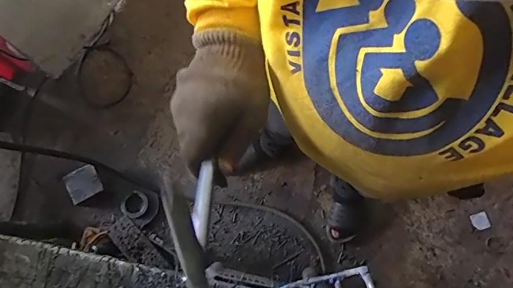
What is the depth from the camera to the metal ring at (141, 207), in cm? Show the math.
Edge pixels: (144, 193), (126, 214)
True size parallel to the image plane ≈ 8.7 cm
Size in pixels = √((144 − 126)² + (214 − 193)²) = 28 px
Focal length ≈ 380 px
Distance from the camera = focal length × true size ÷ size in pixels = 380 × 8.7 ÷ 28 = 118.1 cm
